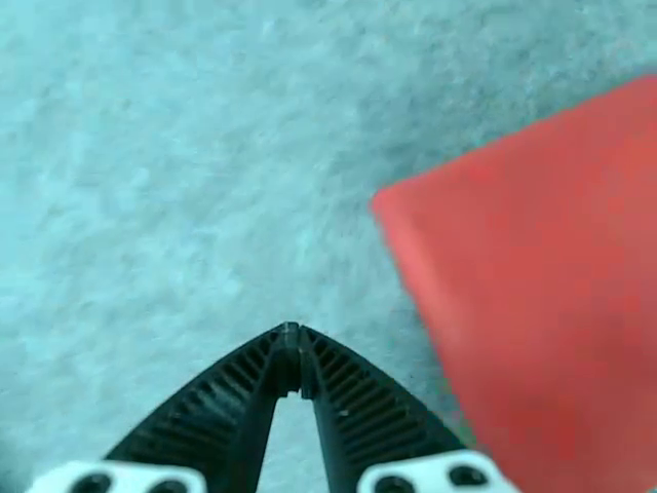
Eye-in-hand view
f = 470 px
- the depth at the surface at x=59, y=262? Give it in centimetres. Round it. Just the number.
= 20
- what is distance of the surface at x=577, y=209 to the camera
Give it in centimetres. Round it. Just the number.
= 19
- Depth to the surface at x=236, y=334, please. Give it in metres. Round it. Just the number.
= 0.21
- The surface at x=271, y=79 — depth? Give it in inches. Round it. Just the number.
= 7
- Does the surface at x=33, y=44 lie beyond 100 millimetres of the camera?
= yes
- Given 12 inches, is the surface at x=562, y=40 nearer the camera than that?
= yes
